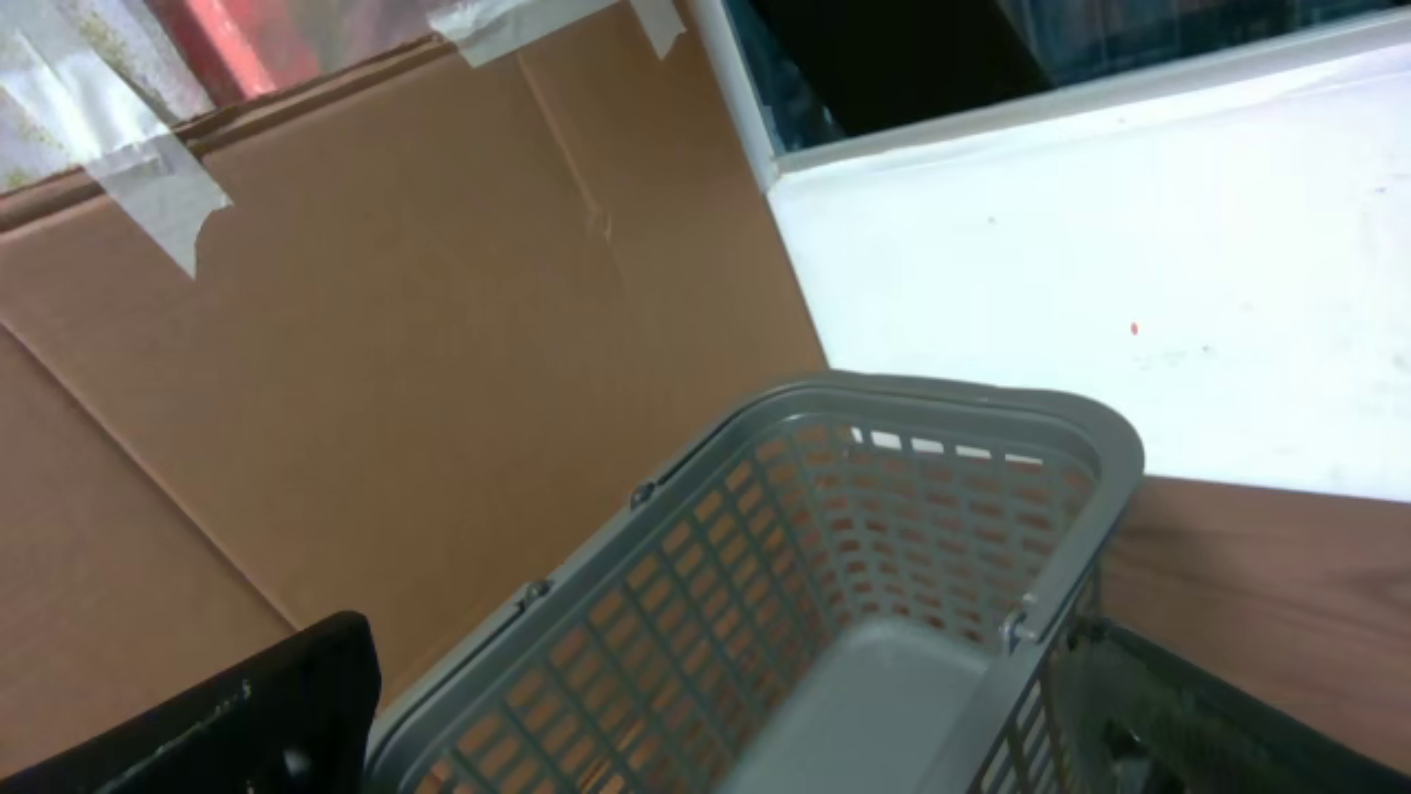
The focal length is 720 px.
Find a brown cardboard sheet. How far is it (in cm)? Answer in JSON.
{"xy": [488, 305], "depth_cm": 56.9}
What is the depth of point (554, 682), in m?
0.47
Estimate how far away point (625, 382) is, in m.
0.67
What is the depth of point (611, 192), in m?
0.65
